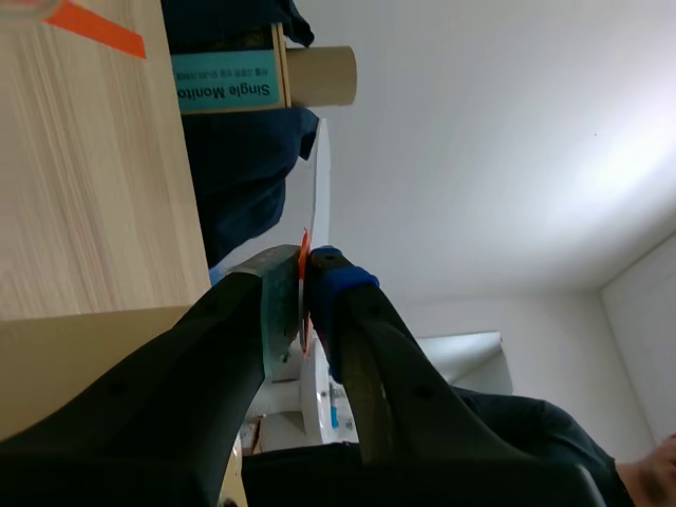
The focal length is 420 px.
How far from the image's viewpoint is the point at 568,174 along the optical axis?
4.961 feet

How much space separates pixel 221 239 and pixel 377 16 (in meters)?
0.70

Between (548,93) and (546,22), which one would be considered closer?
(546,22)

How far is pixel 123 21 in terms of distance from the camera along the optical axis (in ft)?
1.10

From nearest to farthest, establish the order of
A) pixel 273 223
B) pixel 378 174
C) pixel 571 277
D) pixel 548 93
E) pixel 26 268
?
pixel 26 268, pixel 273 223, pixel 548 93, pixel 378 174, pixel 571 277

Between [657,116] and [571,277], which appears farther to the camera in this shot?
[571,277]

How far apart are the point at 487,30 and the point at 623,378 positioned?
2.28 m

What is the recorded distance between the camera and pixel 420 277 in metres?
2.25

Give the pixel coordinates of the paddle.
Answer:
(319, 180)

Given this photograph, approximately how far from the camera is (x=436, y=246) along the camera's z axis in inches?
77.31

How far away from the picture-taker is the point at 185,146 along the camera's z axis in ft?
1.48

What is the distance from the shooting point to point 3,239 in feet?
0.67

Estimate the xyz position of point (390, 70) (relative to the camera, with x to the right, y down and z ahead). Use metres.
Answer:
(0.123, -0.487, 1.107)

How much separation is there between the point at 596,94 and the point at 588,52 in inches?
6.38

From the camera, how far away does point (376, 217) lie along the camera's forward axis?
172.3 centimetres

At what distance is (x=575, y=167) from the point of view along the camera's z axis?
4.844 feet

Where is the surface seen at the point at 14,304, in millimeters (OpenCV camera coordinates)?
(-168, 27, 208)

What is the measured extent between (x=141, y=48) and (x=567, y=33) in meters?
1.06
